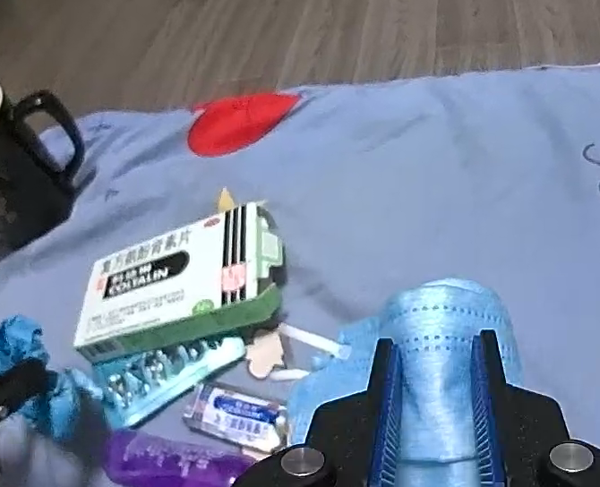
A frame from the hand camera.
* **range to pixel (210,98):** 0.84 m.
* **pixel (553,62) z distance from camera:** 0.65 m.
* **viewer distance to pixel (518,283):** 0.26 m.
